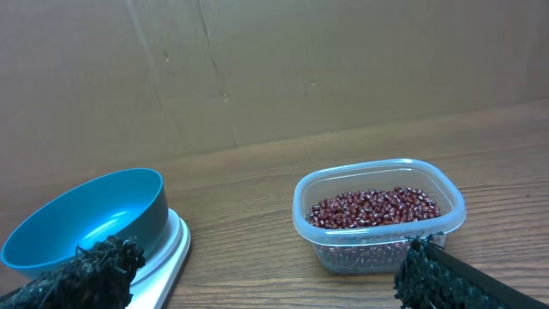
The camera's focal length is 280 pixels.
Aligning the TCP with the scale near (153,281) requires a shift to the left.
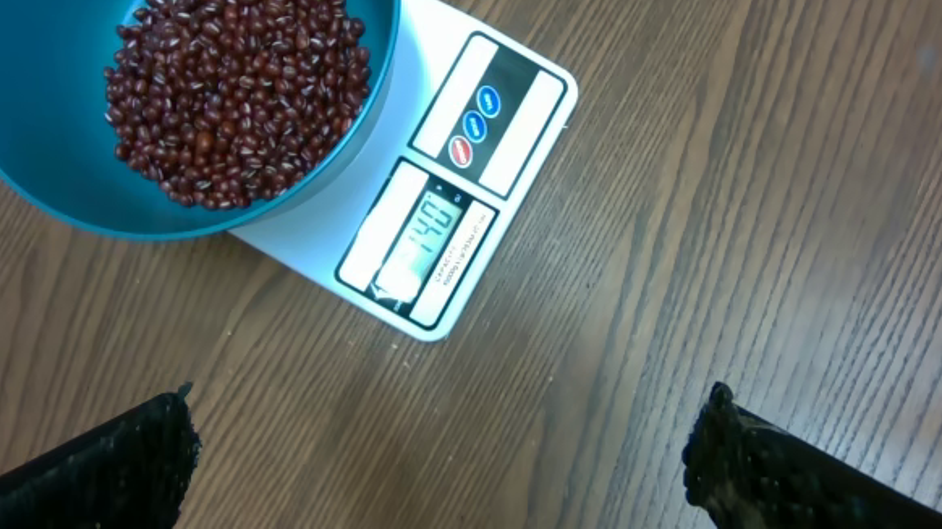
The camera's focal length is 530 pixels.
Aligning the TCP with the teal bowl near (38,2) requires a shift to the left.
